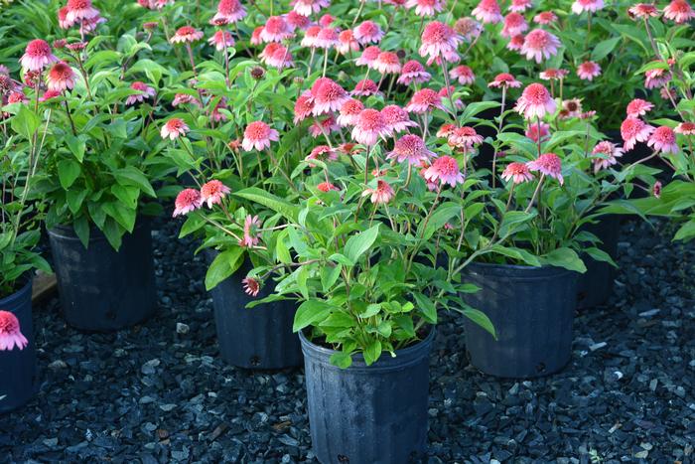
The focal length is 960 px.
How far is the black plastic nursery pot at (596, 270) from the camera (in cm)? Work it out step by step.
Endpoints: (609, 215), (592, 307)
Real size ≈ 34.3 cm
Apparent size = √((609 − 592)² + (307 − 215)²) = 94 px
Distance = focal length × real size / apparent size = 960 × 34.3 / 94 = 350.3 cm
